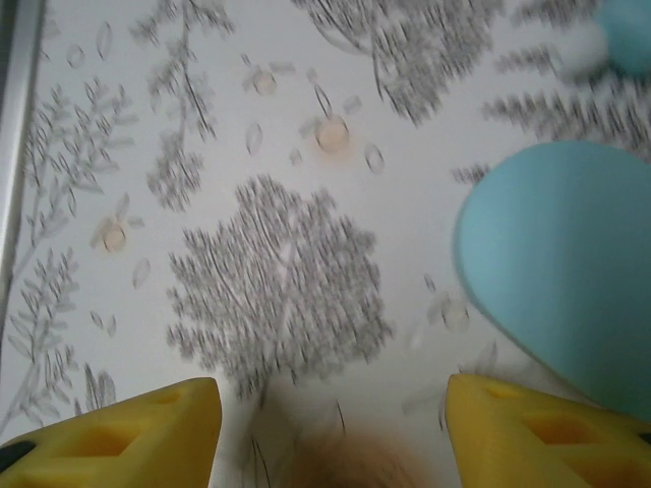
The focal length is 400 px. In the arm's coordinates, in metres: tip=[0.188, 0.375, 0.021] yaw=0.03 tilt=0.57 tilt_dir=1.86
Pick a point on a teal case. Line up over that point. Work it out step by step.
Teal case: at (552, 246)
Going straight down, the gripper lands at: (338, 385)
Error right in the image ≈ 0.053 m
Error up in the image ≈ 0.034 m
Image right, in the arm's axes = (cos(yaw), sin(yaw)) = (cos(0.03), sin(0.03)) = (1.000, 0.030)
Image up, in the arm's axes = (-sin(yaw), cos(yaw)) = (-0.030, 1.000)
Move = error right × image right + error up × image up = 0.053 × (1.000, 0.030) + 0.034 × (-0.030, 1.000) = (0.052, 0.036) m
Target = tip + move = (0.188, 0.375) + (0.052, 0.036) = (0.240, 0.411) m
Distance to move = √(0.052² + 0.036²) = 0.063 m
Lined up before moving (within 0.02 m)? 0.063 ≥ 0.02, so no
